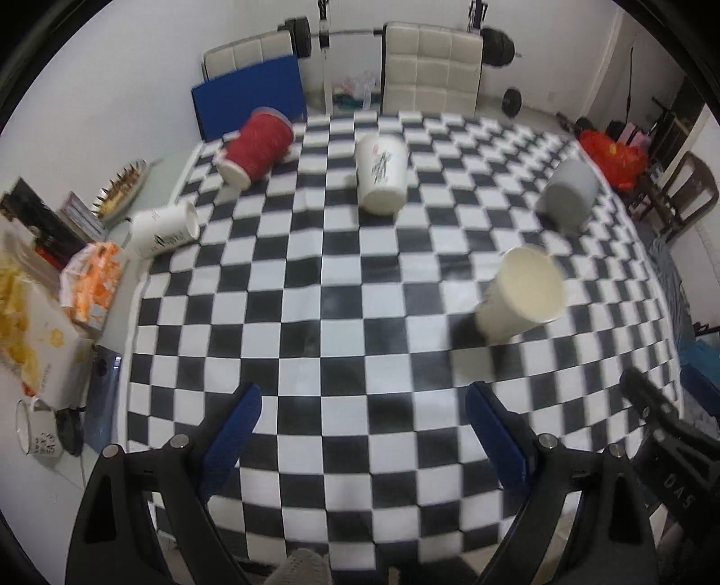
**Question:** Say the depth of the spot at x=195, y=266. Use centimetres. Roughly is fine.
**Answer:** 32 centimetres

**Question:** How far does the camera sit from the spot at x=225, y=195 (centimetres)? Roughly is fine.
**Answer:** 37 centimetres

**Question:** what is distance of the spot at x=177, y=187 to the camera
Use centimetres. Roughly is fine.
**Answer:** 39 centimetres

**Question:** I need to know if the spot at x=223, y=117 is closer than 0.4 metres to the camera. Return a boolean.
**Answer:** False

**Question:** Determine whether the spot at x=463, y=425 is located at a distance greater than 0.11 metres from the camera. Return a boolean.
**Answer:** True

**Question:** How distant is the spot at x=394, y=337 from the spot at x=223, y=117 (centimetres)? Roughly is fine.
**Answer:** 112 centimetres

